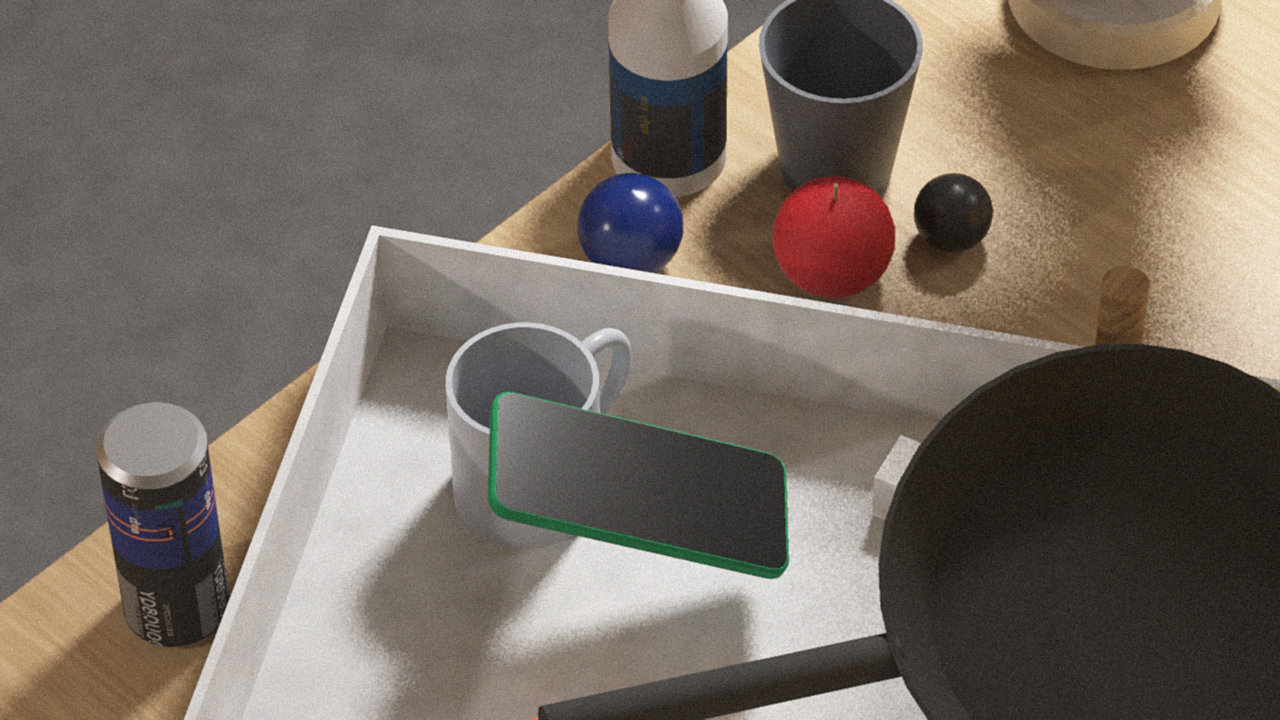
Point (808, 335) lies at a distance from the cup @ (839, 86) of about 0.20 m.
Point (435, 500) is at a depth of 2.11 m.
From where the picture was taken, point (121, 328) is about 3.38 m away.
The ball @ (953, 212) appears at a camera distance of 2.19 m.
